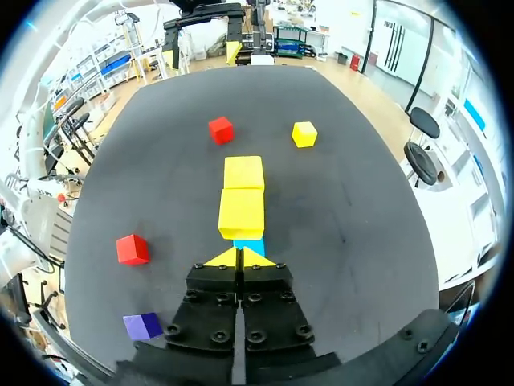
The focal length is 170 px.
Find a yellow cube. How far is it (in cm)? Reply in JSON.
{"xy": [242, 205], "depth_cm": 11.6}
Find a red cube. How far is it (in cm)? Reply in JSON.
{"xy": [222, 129], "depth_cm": 25.3}
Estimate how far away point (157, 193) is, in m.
0.228
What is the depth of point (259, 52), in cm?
183.3
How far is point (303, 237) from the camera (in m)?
0.189
